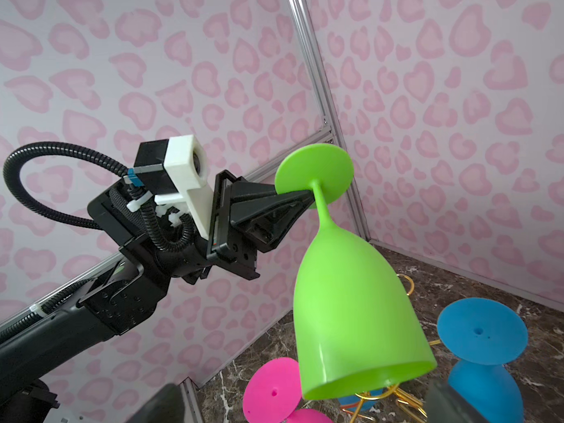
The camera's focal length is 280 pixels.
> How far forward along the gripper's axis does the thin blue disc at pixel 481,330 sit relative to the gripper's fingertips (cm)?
Around 14.6 cm.
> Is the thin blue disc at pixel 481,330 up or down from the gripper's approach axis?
Down.
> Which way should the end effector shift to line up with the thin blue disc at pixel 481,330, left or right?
Right.
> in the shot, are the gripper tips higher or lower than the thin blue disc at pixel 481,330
Lower.
